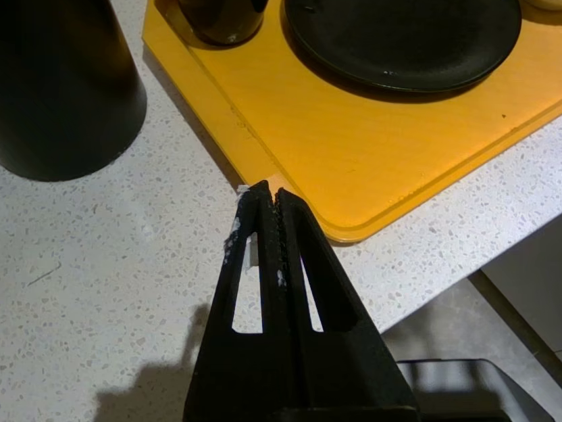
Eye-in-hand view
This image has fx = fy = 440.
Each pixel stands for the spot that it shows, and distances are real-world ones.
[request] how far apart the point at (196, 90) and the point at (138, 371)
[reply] 21.6 cm
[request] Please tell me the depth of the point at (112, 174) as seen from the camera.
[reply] 34.0 cm
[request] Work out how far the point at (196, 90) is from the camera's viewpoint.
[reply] 35.2 cm
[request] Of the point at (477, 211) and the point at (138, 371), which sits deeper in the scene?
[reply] The point at (477, 211)
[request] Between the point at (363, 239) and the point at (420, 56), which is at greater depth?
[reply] The point at (420, 56)
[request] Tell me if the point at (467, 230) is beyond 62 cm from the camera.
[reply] No
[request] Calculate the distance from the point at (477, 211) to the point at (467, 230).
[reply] 1.8 cm
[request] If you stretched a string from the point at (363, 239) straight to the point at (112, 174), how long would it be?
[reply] 19.9 cm
